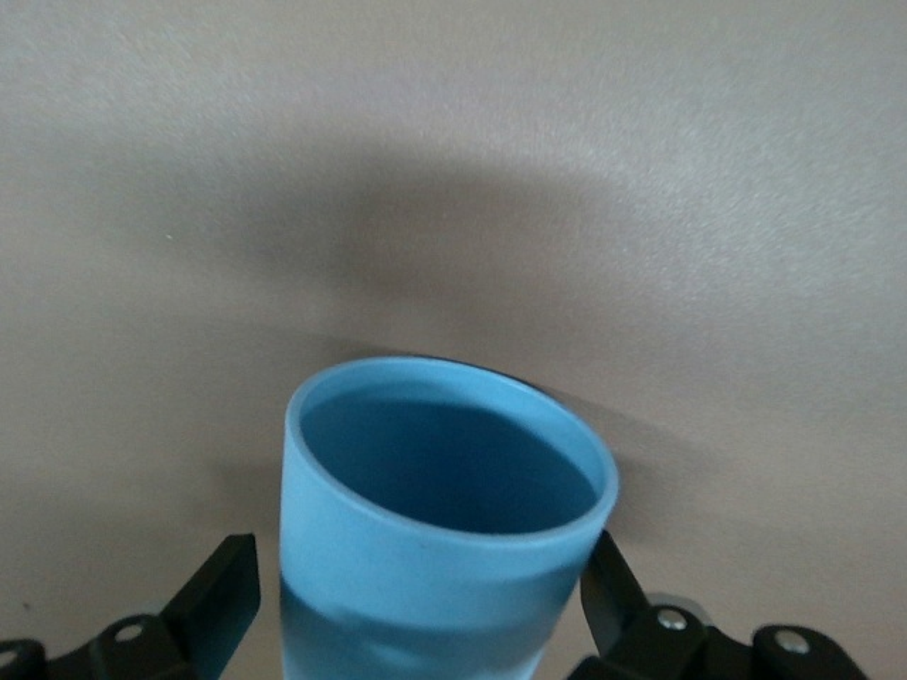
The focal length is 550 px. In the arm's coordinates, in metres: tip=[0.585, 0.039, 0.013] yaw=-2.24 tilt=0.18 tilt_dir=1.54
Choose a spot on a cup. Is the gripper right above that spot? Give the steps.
Cup: pixel (448, 496)
Where the gripper would land: (420, 541)
Gap right in the image ≈ 0.008 m
Gap up in the image ≈ 0.011 m
Image right, in the arm's axes = (cos(yaw), sin(yaw)) = (cos(-2.24), sin(-2.24)) = (-0.620, -0.784)
Image up, in the arm's axes = (-sin(yaw), cos(yaw)) = (0.784, -0.620)
Move = gap right · image right + gap up · image up = 0.008 · (-0.620, -0.784) + 0.011 · (0.784, -0.620) = (0.004, -0.013) m
Goal = tip + move = (0.585, 0.039) + (0.004, -0.013) = (0.589, 0.026) m
Length of the move = √(0.004² + (-0.013)²) = 0.014 m
Lined up (within 0.02 m)? 0.014 < 0.02, so yes
